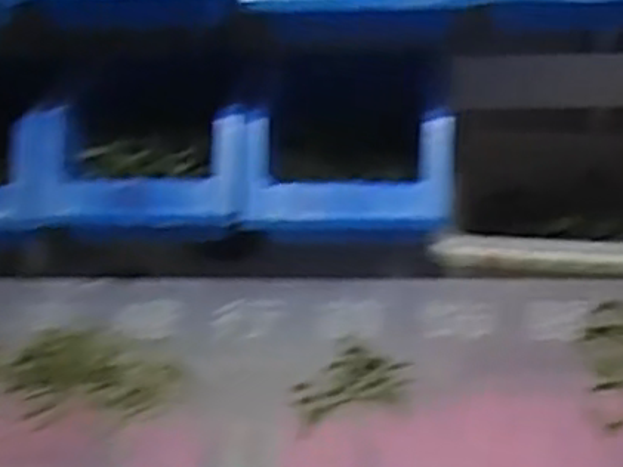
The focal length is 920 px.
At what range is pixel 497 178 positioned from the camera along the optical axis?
68.7cm

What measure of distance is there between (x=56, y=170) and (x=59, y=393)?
17.3 cm

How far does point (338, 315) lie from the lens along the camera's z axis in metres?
0.51

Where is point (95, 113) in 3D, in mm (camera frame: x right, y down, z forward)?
(-140, -78, 612)

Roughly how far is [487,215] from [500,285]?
0.556 feet

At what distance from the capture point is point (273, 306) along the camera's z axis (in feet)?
1.73

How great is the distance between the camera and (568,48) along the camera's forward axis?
67.4 cm

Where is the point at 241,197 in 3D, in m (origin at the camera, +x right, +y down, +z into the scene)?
(-0.041, -0.021, 0.556)

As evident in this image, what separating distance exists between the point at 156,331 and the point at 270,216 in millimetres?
105

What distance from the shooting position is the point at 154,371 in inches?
18.74

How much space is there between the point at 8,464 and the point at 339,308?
0.635 ft

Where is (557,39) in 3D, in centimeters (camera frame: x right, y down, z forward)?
(18.0, -14.1, 67.2)

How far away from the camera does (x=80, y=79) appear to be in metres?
0.61

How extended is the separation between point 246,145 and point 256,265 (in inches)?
9.51

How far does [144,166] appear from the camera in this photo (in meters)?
0.61

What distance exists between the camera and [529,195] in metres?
0.69

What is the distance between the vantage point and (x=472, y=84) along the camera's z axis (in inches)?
26.75

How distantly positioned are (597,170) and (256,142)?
263 mm
